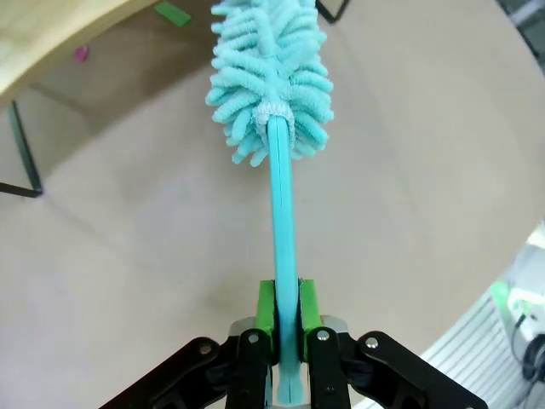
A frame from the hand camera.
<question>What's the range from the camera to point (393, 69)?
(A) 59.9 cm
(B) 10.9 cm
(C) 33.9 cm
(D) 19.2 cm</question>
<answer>C</answer>
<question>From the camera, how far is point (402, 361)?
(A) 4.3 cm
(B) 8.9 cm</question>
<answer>B</answer>
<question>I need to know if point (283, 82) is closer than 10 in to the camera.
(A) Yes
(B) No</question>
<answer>A</answer>
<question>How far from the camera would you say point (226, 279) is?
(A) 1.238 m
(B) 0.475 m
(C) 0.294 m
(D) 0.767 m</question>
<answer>C</answer>
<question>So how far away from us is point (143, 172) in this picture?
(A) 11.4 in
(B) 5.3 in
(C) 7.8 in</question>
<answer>A</answer>
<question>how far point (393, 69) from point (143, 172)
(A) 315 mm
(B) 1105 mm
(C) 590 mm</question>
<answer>A</answer>
